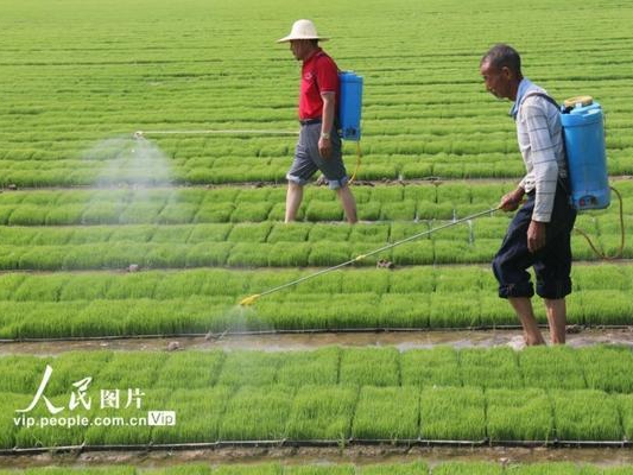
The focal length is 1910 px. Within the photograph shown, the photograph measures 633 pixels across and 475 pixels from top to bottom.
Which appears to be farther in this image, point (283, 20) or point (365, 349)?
point (283, 20)

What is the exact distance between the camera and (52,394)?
12.4m

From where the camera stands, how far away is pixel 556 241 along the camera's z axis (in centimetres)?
1255

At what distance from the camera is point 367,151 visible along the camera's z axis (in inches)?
1075

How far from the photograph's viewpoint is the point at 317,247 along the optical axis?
1821 cm

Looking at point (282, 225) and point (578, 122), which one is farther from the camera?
point (282, 225)

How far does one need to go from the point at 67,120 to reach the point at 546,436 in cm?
2452

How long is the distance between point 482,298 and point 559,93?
66.0ft

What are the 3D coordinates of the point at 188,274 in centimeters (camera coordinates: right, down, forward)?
(-114, 33, 1692)

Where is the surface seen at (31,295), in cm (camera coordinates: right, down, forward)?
(-246, 50, 1651)

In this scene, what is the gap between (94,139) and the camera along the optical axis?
3034 centimetres

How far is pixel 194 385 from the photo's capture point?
492 inches

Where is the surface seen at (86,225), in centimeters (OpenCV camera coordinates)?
(-256, -14, 2121)

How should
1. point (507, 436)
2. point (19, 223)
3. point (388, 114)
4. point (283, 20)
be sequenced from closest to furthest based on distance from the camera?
point (507, 436)
point (19, 223)
point (388, 114)
point (283, 20)

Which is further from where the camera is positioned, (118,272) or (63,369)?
(118,272)

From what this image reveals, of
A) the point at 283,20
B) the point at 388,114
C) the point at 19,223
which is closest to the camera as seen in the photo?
the point at 19,223

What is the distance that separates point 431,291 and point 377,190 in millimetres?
6576

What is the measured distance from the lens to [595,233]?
60.5 ft

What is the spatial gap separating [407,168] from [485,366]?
474 inches

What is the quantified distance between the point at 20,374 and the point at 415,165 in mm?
12381

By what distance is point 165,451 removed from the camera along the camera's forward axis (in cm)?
1132

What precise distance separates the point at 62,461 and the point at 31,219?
10712mm

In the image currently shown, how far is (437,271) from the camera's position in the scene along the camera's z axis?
660 inches
